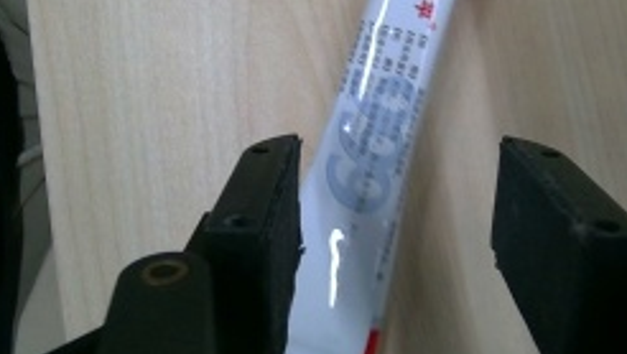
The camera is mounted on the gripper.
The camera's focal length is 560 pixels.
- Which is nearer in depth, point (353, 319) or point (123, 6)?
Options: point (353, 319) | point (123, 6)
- point (353, 319)
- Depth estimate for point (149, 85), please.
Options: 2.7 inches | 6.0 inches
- 6.0 inches
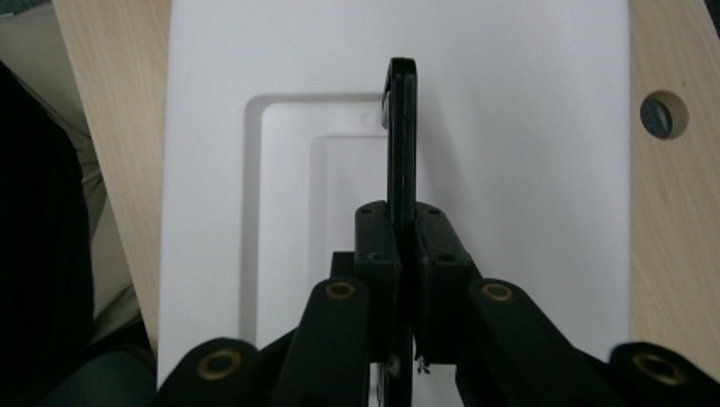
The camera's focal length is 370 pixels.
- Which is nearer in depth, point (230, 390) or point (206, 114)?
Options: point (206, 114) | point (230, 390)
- point (230, 390)
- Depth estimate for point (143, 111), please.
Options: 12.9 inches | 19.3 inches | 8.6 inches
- 12.9 inches
